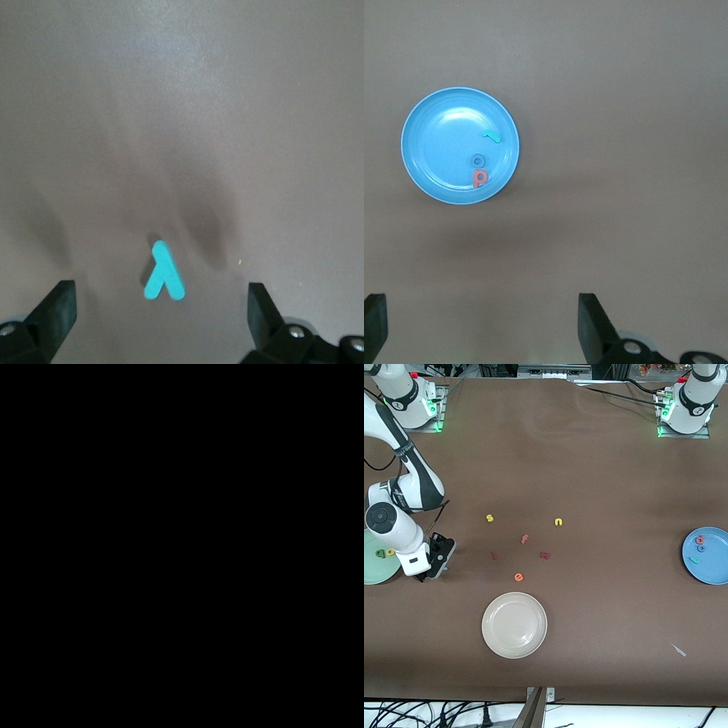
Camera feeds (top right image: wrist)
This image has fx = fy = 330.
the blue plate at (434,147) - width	198 millimeters
